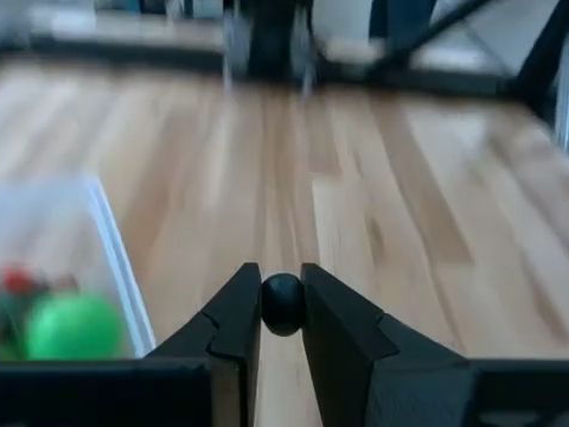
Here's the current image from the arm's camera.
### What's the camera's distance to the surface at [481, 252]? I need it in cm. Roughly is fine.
The surface at [481, 252] sits about 34 cm away.

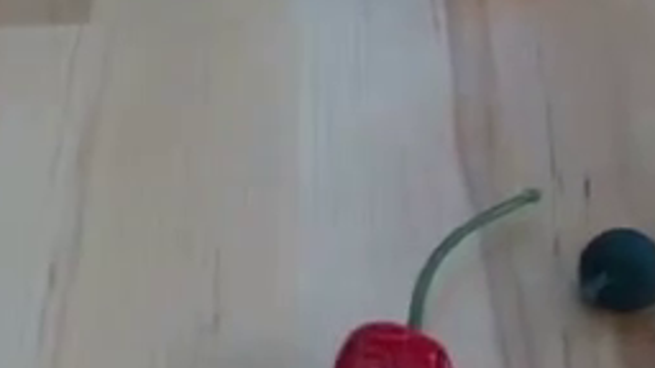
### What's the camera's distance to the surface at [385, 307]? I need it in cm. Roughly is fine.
The surface at [385, 307] sits about 15 cm away.

